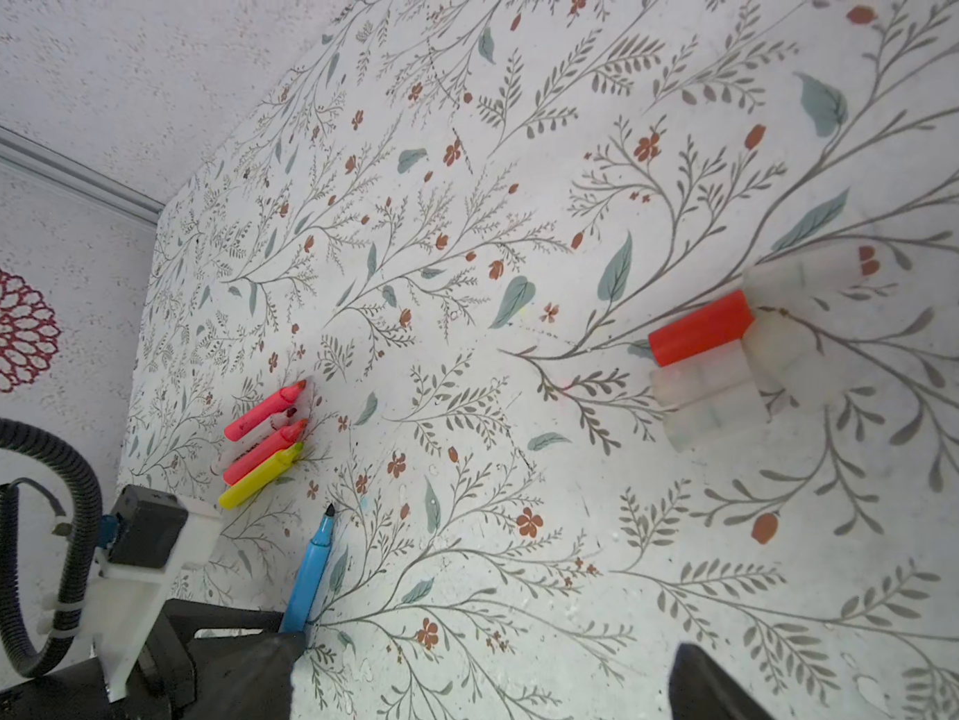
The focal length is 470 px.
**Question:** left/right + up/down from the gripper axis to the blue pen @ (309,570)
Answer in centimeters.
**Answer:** Left: 11.5 centimeters, then down: 15.1 centimeters

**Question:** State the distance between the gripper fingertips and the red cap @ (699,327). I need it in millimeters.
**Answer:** 150 millimeters

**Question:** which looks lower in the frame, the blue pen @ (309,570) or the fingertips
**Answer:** The fingertips

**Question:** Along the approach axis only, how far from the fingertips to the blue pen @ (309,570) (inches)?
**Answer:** 7.0 inches

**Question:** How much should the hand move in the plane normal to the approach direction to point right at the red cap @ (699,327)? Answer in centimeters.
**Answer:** Right: 8.9 centimeters, then up: 3.0 centimeters

